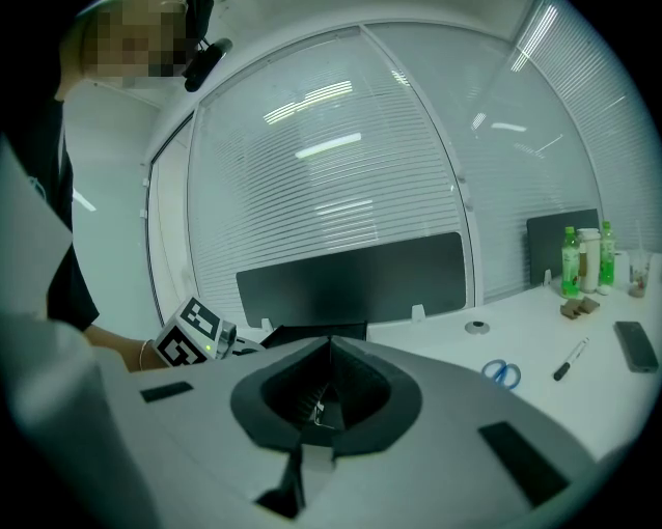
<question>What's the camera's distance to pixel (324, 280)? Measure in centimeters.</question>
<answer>Approximately 48.9 centimeters.</answer>
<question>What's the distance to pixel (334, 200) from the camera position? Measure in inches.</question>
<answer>The camera is 19.5 inches from pixel (334, 200).</answer>
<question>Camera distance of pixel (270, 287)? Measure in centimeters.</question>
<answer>Close to 54.1 centimeters.</answer>
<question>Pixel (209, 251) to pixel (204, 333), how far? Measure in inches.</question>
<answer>Looks like 27.4 inches.</answer>
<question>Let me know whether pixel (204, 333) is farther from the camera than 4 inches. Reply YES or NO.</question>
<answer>YES</answer>
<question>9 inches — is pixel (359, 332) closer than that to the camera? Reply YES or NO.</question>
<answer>NO</answer>
